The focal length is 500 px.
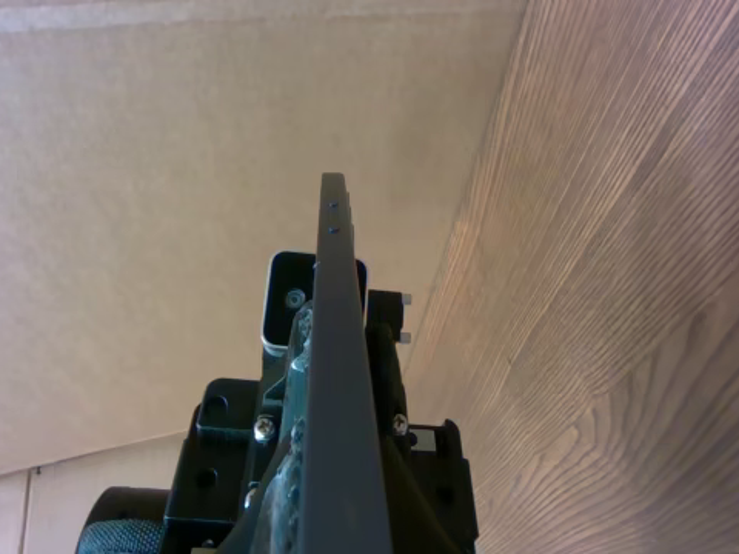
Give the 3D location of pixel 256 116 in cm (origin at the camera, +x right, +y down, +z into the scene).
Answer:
(-9.3, -13.2, 40.7)

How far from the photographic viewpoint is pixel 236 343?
2.168ft

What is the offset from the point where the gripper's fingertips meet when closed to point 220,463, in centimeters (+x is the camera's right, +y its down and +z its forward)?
(-4.7, 2.7, 6.9)

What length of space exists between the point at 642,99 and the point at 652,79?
1.3 centimetres

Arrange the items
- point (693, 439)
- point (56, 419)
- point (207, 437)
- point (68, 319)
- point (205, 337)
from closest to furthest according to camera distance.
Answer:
point (207, 437)
point (693, 439)
point (68, 319)
point (205, 337)
point (56, 419)

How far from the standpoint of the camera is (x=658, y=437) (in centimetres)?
37.0

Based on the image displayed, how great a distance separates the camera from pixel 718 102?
10.88 inches

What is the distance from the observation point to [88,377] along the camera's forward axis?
63.2cm

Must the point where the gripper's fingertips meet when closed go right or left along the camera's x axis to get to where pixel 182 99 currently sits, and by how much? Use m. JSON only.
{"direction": "left", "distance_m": 0.140}

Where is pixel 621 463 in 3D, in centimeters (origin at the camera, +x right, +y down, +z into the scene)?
(20.6, 15.3, 41.3)

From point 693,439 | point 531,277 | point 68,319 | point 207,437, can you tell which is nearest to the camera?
point 207,437

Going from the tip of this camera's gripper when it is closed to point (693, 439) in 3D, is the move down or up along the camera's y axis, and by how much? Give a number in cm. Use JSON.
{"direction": "down", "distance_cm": 7.5}

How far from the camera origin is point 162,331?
1.949 feet

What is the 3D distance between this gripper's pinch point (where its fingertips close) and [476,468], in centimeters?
65.2

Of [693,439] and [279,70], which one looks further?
[279,70]

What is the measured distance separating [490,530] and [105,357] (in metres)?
0.557

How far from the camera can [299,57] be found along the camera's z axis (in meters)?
0.379

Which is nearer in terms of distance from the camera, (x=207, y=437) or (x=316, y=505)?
(x=316, y=505)

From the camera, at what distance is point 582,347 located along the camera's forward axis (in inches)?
16.76

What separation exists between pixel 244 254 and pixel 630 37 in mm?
389

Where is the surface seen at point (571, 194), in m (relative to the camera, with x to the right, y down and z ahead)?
(0.160, -0.065, 0.398)

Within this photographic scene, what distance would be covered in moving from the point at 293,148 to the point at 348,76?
81 mm

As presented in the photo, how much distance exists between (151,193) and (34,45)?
0.143 meters

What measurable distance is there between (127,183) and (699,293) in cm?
43.3

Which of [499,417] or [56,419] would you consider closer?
[499,417]

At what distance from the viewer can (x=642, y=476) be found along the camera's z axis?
39.2cm

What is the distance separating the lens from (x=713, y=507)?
0.337 meters
